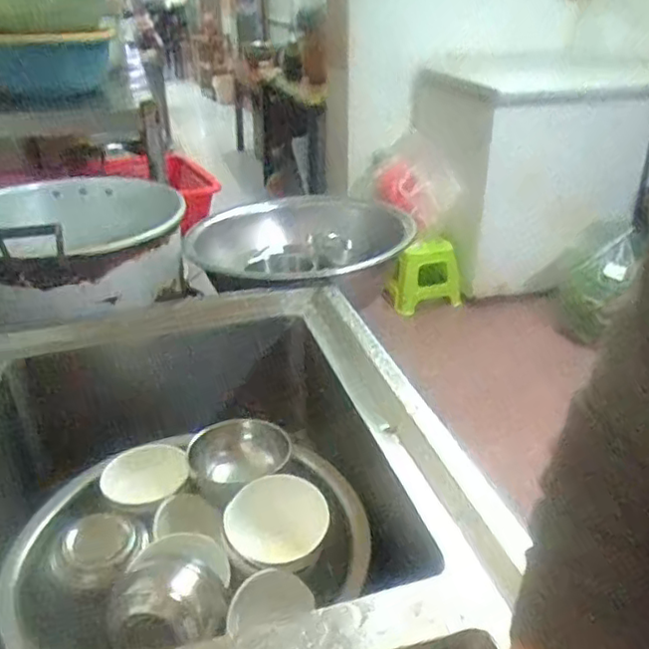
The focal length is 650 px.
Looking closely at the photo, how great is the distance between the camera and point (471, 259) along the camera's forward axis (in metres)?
2.732

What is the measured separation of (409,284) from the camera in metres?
2.668

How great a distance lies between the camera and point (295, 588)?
662 mm

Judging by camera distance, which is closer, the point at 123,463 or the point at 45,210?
the point at 123,463

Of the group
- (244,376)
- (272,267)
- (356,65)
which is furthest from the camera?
(356,65)

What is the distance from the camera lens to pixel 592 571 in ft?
1.183

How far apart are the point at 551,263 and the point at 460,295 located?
424 millimetres

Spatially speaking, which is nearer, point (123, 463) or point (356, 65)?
point (123, 463)

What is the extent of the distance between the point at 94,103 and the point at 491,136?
1552mm

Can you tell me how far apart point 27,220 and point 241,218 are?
40.8 centimetres

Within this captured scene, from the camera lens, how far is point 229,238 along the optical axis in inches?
50.95

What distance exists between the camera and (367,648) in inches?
19.13

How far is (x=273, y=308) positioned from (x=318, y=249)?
0.257 metres

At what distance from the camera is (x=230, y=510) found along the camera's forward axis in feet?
2.389

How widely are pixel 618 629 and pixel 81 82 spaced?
5.655ft

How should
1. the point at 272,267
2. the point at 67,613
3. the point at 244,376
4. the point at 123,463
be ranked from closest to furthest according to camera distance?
1. the point at 67,613
2. the point at 123,463
3. the point at 244,376
4. the point at 272,267

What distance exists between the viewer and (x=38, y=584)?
2.162 ft

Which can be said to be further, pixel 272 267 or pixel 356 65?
pixel 356 65

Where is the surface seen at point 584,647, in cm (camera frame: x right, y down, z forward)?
(14.1, 17.4, 35.2)

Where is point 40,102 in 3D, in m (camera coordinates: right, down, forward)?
(-0.769, -0.602, 1.762)

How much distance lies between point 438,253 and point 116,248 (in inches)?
74.23

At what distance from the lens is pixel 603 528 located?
0.364 metres

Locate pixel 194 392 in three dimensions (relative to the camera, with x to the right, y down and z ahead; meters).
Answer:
(-0.200, 0.105, 1.003)
